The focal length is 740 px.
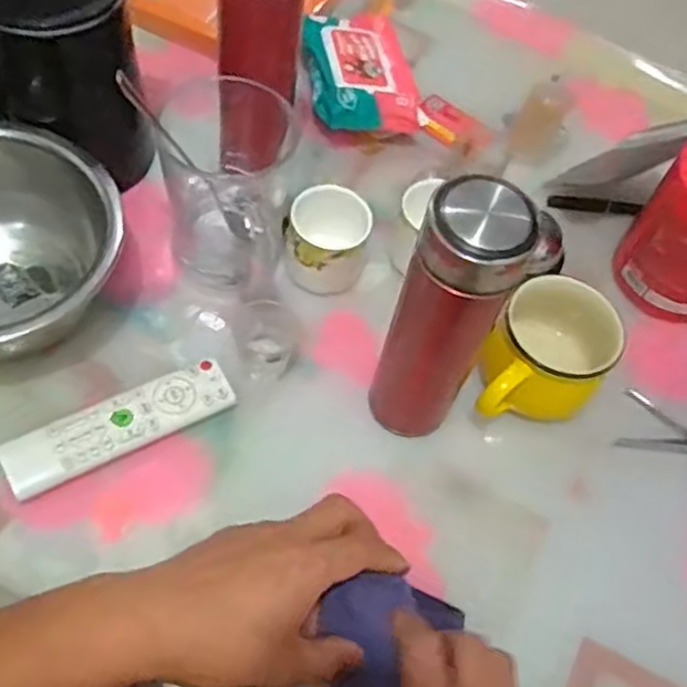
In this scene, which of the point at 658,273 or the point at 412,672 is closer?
the point at 412,672

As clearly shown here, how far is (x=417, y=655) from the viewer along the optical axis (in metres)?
0.412

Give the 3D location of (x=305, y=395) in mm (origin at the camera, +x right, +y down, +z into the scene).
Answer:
(-28, 41, 577)

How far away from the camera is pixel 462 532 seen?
0.547 meters

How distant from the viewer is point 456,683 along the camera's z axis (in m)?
0.402

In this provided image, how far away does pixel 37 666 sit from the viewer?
13.68 inches

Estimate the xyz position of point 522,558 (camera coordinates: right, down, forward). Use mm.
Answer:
(133, 159, 540)

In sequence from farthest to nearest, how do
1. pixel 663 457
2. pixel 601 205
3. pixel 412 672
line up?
pixel 601 205 → pixel 663 457 → pixel 412 672

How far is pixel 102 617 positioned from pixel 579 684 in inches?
12.72

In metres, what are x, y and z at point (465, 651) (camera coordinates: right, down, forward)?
(0.072, 0.180, 0.427)

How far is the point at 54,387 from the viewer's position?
1.857ft

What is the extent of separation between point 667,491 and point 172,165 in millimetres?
453

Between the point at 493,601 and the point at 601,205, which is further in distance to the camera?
the point at 601,205

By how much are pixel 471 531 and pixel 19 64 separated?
48.7cm

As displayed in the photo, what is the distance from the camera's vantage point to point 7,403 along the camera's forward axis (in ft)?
1.807

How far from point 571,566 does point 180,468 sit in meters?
0.294

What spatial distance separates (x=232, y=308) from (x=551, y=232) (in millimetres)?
294

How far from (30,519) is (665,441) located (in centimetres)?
47.9

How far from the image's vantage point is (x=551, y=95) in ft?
2.268

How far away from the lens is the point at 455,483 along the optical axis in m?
0.566

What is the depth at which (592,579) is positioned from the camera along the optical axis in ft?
1.744

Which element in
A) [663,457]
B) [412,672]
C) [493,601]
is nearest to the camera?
[412,672]

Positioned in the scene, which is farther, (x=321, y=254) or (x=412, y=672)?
(x=321, y=254)
